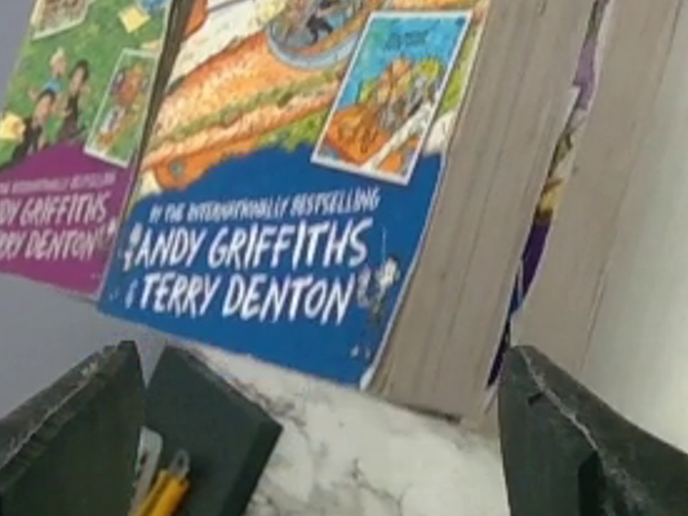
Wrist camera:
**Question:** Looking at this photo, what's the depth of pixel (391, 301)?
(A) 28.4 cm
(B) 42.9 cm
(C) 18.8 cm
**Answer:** C

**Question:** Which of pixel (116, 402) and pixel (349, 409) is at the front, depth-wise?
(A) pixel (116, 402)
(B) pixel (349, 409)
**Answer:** A

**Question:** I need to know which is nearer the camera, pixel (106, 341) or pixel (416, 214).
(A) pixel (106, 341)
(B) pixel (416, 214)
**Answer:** B

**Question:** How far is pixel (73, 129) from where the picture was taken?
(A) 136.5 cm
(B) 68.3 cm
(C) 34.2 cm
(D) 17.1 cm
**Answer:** C

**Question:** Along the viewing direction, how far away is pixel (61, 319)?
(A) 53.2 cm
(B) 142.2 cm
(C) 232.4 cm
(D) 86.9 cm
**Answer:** D

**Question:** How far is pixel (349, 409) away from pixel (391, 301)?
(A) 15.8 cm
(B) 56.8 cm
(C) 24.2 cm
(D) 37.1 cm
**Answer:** B

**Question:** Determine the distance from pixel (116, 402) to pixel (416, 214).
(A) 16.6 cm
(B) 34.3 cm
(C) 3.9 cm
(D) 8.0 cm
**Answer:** D

